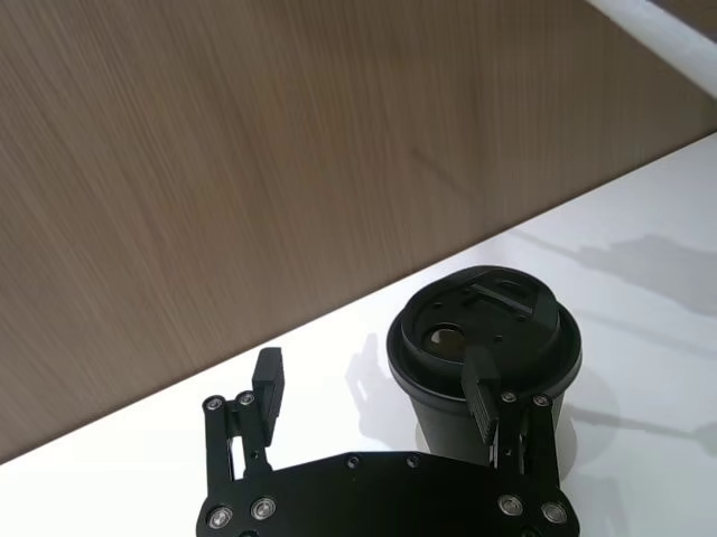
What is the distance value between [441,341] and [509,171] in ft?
1.052

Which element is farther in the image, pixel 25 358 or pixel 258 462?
pixel 25 358

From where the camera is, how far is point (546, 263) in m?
0.415

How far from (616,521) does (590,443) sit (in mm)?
45

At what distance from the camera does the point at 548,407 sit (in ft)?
0.493

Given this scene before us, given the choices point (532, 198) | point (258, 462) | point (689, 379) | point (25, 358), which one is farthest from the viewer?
point (532, 198)

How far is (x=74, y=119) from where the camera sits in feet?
0.914

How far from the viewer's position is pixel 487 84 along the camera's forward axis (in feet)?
1.331

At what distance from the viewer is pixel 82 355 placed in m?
0.337

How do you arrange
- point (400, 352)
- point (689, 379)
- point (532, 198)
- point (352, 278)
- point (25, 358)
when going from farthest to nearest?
point (532, 198) > point (352, 278) > point (25, 358) > point (689, 379) > point (400, 352)

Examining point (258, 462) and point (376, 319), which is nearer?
point (258, 462)

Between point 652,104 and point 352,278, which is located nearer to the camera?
point 352,278

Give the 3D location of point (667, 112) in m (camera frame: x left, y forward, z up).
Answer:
(-0.382, 0.538, 0.196)

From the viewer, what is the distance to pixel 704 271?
0.364 meters

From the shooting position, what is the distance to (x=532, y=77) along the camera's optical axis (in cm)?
42.5

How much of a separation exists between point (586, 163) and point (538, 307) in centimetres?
38.3

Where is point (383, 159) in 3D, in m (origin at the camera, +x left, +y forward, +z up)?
(-0.023, 0.389, 0.098)

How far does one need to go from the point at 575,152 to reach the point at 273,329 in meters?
0.383

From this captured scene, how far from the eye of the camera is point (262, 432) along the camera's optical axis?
0.491 ft

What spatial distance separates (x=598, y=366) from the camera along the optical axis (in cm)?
29.7

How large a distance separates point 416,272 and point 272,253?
0.156 m

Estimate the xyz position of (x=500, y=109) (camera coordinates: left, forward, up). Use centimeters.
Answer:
(-13.7, 42.2, 15.6)

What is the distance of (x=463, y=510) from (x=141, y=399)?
34.2 centimetres
